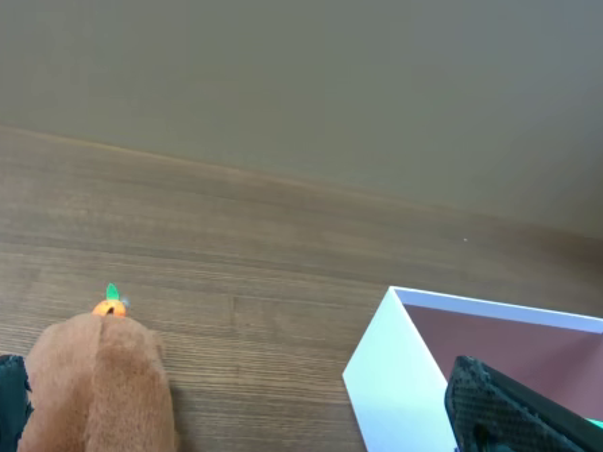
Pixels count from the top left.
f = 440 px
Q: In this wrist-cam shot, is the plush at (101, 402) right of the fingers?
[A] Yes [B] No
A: B
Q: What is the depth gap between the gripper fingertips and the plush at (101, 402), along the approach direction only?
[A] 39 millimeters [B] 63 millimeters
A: B
